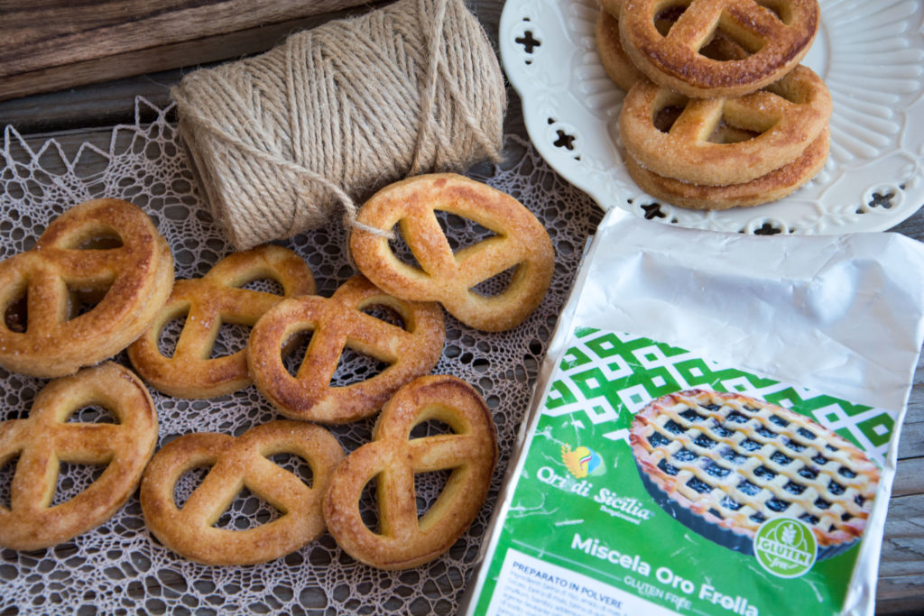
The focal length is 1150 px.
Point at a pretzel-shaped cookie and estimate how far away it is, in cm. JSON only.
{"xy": [702, 117], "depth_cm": 37.6}
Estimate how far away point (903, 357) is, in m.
0.330
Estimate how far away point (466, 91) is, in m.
0.381
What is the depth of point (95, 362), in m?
0.370
